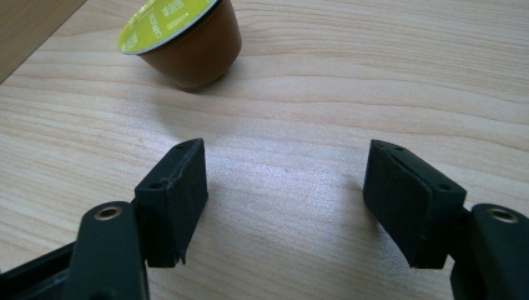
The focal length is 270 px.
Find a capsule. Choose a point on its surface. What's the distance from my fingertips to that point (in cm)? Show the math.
Where the fingertips would meet: at (285, 165), depth ≈ 11.2 cm
Capsule: at (184, 40), depth ≈ 9.5 cm
Forward = object depth - fingertip depth = 9.5 - 11.2 = -1.7 cm
Right of the fingertips ≈ -3.7 cm
Down from the fingertips ≈ -4.5 cm
Total distance = √(forward² + right² + down²) = √((-1.7)² + (-3.7)² + (-4.5)²) = 6.1 cm
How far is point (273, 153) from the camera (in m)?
0.115
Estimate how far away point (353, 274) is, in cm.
9.2
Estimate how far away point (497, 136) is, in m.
0.120
